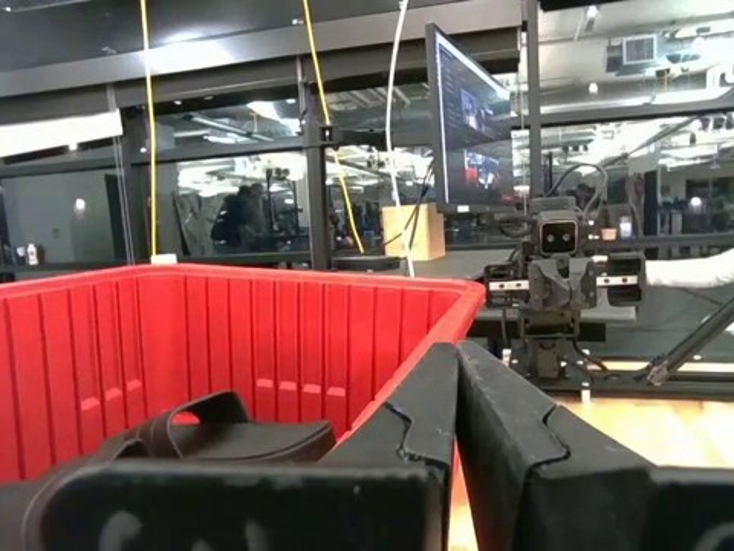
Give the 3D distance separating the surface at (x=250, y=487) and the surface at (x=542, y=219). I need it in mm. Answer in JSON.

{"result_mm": 617}

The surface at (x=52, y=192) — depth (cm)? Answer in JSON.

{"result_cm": 474.0}

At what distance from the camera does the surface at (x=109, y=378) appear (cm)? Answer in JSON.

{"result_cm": 59.9}

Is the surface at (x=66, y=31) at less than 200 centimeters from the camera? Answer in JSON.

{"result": false}

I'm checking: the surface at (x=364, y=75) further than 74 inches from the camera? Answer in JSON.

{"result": true}

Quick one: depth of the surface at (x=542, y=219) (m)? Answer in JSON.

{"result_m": 0.603}

